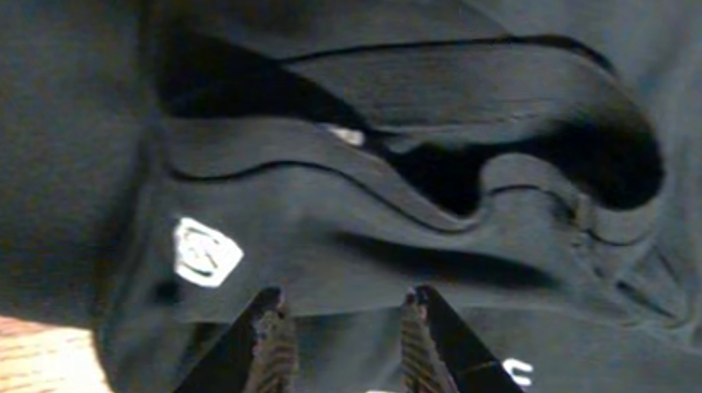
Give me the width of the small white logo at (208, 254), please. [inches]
0.6 in
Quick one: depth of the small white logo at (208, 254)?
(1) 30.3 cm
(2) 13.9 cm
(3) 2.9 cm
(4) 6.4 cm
(2) 13.9 cm
